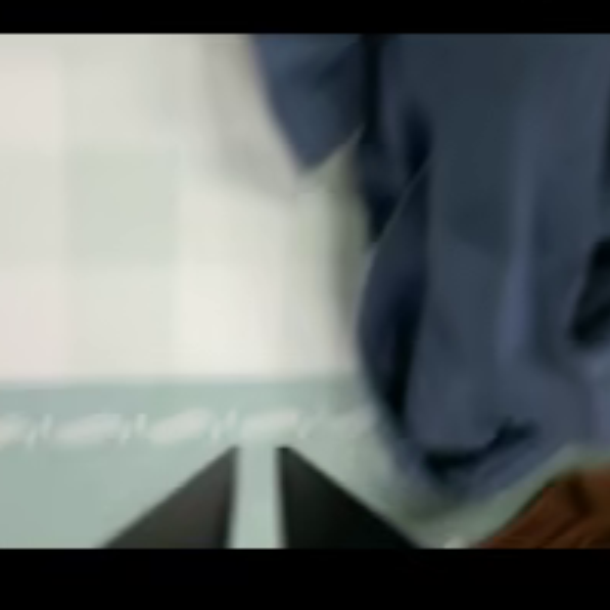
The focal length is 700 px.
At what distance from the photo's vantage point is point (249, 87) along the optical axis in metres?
0.26

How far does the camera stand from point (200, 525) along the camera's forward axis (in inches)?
5.43

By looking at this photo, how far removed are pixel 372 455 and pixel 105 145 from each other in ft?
0.56

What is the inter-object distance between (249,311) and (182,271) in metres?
0.03

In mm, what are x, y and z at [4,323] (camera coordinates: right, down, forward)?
(-115, 7, 261)

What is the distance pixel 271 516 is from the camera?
30.6 cm

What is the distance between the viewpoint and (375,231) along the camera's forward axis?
0.920 feet

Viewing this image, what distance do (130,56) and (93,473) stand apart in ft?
0.54

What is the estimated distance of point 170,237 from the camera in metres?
0.27

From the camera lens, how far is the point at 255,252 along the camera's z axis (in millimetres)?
275

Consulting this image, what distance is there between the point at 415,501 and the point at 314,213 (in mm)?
139

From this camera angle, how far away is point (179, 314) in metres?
0.28

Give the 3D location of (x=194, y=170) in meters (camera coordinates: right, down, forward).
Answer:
(-0.041, -0.050, 0.261)

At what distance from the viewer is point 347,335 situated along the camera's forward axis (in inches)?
11.52

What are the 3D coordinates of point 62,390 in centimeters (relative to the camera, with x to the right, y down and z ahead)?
(-9.6, 3.4, 27.3)

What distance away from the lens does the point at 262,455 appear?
298 millimetres

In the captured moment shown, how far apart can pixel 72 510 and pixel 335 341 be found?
5.15 inches

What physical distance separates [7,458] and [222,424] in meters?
0.09
